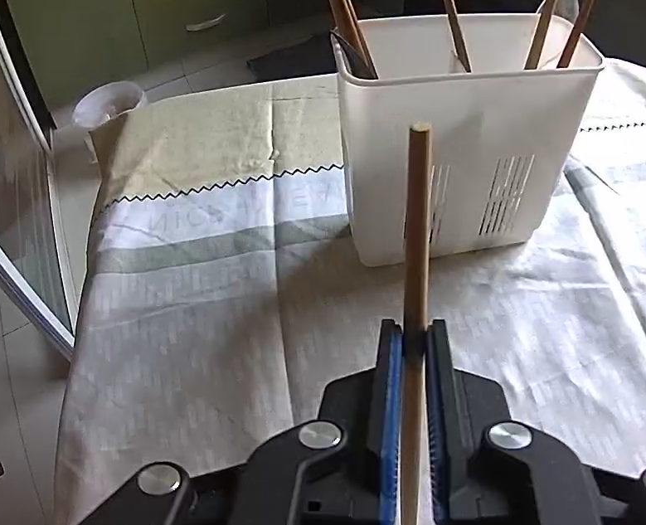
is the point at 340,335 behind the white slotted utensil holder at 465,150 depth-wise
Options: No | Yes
Yes

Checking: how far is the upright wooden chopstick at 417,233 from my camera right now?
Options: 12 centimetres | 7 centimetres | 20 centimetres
12 centimetres

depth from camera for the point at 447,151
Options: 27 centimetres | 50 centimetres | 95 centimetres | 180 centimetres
27 centimetres

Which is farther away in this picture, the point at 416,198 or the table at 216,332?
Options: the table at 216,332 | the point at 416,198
the table at 216,332

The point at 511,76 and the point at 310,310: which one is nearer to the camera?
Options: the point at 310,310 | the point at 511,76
the point at 511,76

